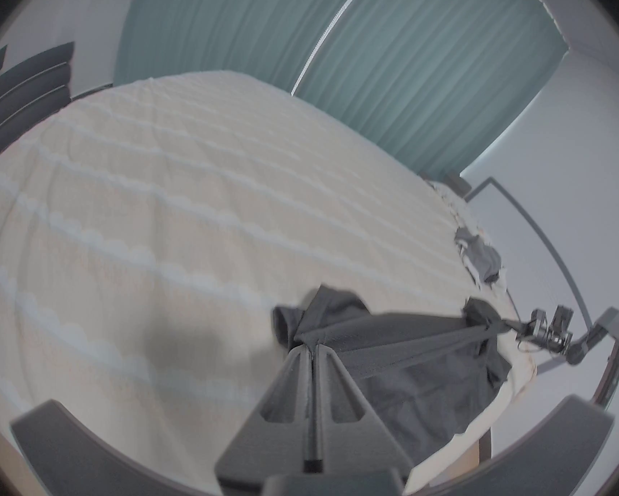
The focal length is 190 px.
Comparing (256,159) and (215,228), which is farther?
(256,159)

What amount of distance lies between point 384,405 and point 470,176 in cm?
218.7

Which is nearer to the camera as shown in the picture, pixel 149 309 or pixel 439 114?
pixel 149 309

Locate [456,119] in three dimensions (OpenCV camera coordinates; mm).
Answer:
(1235, -1093, 1132)

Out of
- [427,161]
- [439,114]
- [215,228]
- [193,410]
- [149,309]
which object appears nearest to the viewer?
[193,410]

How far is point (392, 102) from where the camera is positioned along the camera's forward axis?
112.2cm

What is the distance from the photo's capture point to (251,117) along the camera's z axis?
407 mm

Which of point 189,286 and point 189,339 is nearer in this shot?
point 189,339

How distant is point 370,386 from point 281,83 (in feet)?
5.175

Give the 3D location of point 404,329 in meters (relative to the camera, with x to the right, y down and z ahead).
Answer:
(0.117, 0.100, 0.204)

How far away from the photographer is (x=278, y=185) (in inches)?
10.87

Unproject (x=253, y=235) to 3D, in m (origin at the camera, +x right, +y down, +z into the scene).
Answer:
(-0.060, -0.013, 0.197)

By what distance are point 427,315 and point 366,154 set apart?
0.711 metres

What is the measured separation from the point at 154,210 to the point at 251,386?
0.595 feet

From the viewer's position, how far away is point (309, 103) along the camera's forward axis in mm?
1159

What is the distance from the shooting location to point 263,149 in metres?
0.326

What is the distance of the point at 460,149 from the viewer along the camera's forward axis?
4.433ft

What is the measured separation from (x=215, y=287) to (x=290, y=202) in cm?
16.2

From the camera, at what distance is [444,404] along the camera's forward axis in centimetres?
16.1

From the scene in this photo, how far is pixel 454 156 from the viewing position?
1.418m

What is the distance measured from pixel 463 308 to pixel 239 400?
51.3 centimetres

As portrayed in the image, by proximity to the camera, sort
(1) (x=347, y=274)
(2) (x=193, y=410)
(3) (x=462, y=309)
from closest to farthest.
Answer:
(2) (x=193, y=410) < (1) (x=347, y=274) < (3) (x=462, y=309)

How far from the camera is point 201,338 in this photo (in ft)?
0.382
